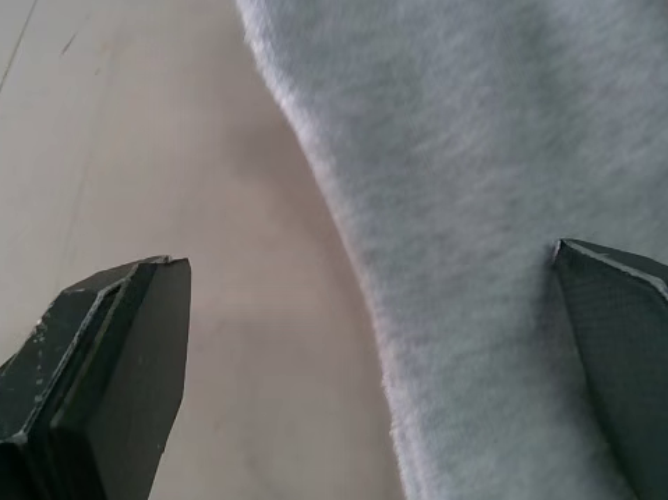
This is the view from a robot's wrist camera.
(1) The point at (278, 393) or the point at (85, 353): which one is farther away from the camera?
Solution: the point at (278, 393)
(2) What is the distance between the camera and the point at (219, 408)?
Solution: 10.2 centimetres
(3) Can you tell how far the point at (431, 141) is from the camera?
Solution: 10.3 centimetres
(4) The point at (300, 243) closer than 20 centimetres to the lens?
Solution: yes
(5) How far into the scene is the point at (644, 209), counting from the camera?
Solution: 10.1 centimetres
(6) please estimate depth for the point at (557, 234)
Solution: 10.0 centimetres
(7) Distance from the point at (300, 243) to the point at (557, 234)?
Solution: 5.1 centimetres
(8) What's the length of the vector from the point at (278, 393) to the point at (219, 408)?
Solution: 1.1 centimetres
